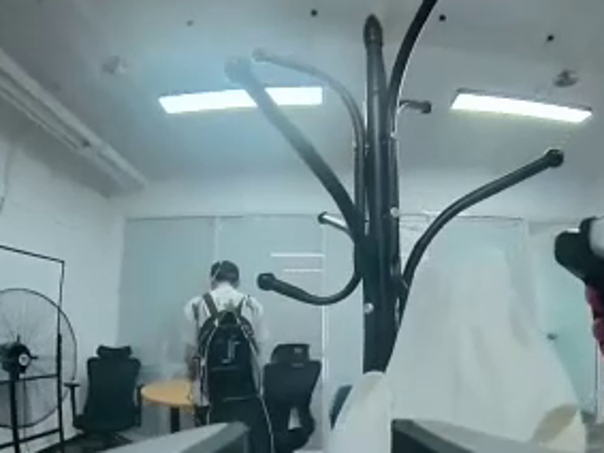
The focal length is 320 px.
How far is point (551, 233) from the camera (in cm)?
292.3
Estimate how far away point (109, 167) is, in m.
2.611
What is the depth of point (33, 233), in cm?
213.5
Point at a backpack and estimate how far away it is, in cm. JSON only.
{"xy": [229, 349], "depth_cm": 153.1}
